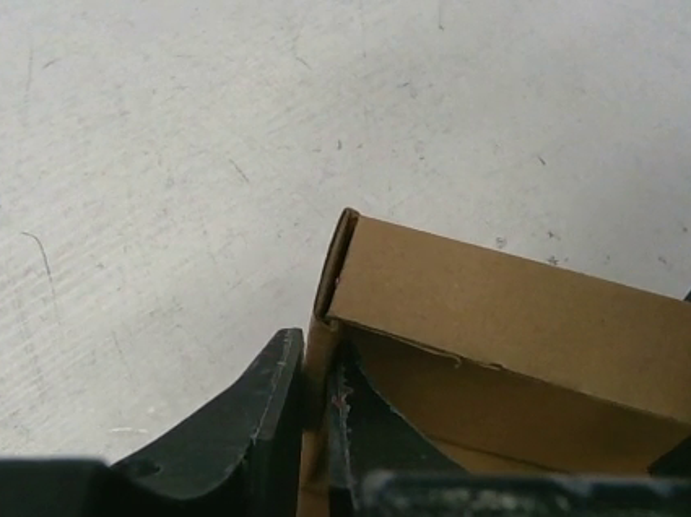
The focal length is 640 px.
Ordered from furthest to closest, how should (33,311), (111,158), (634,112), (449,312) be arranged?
(634,112)
(111,158)
(33,311)
(449,312)

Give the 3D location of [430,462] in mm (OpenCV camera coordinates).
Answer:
(10, 25, 77)

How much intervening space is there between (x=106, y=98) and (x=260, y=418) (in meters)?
0.17

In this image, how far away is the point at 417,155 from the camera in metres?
0.23

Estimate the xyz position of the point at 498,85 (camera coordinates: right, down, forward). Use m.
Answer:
(0.057, -0.065, 0.242)

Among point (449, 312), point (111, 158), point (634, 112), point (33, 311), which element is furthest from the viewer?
point (634, 112)

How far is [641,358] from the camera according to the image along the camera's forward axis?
112 mm

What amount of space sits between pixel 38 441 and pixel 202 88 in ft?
0.42

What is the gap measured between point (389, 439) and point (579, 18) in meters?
0.23

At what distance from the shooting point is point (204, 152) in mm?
218

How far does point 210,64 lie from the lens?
0.23 m

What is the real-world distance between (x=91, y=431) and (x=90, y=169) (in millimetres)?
87

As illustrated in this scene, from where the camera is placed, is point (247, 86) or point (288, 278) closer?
point (288, 278)

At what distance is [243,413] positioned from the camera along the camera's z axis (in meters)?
0.09

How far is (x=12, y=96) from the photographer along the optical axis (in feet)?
0.73

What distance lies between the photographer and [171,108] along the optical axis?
0.23m

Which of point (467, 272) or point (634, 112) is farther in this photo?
point (634, 112)

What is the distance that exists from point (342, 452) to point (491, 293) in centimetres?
4.5

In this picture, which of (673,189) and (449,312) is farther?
(673,189)

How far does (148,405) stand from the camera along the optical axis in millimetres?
179

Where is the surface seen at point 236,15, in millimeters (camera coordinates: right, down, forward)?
(-42, -93, 246)

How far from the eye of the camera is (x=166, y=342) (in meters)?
0.19

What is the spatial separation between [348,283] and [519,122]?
0.15m
